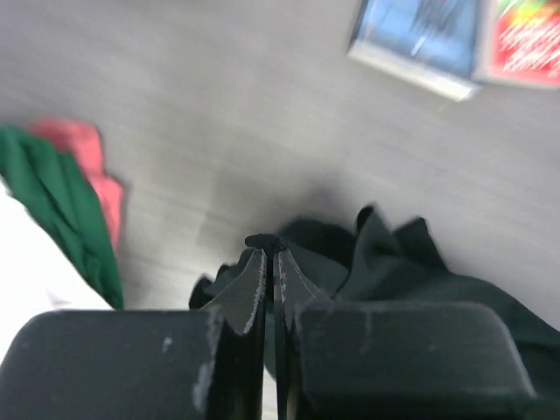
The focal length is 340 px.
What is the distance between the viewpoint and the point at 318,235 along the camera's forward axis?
373 mm

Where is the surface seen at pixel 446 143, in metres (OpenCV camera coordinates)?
(0.189, -0.077, 0.389)

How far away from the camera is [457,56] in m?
0.356

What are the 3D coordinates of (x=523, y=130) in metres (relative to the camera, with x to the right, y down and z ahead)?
(0.288, -0.096, 0.402)

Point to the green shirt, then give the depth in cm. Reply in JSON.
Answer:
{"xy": [61, 201], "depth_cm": 28.7}

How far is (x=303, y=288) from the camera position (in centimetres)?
9.8

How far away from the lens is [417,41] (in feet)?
1.143

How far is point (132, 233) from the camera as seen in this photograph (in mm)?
347

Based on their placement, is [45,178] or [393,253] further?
[393,253]

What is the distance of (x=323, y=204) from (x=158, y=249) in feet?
0.590

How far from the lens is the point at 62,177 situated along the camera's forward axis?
0.283 meters

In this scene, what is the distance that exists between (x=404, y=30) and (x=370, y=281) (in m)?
0.255

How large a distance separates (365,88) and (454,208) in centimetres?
17.5

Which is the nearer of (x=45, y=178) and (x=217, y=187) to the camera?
(x=45, y=178)

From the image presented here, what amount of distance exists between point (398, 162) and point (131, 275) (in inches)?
12.25

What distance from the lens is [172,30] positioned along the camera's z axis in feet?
1.071

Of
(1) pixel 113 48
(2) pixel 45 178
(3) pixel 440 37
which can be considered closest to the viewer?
(2) pixel 45 178

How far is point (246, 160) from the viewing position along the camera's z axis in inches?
13.99
